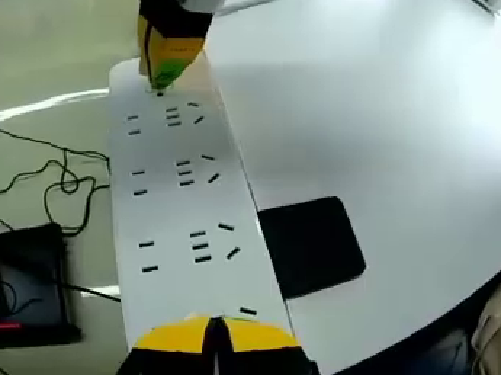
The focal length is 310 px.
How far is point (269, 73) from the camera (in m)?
0.23
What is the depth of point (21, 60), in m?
1.40
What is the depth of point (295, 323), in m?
0.14
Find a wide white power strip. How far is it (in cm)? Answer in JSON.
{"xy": [192, 250], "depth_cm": 14.1}
